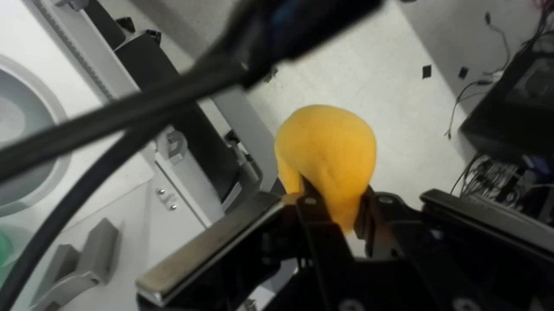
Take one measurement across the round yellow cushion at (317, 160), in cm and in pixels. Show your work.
Physical span ≈ 5.0 cm
Opposite edges: (274, 145), (370, 180)
Span in the image = √((370 − 274)² + (180 − 145)²) = 102 px
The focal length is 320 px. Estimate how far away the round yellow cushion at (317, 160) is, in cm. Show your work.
Distance from the camera = focal length × physical span / span in the image = 320 × 5.0 / 102 = 15.7 cm
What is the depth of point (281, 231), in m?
0.115
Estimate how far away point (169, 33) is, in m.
1.122
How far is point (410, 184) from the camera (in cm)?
174.4
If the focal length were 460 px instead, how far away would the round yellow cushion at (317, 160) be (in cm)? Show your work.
Distance from the camera = focal length × physical span / span in the image = 460 × 5.0 / 102 = 22.5 cm
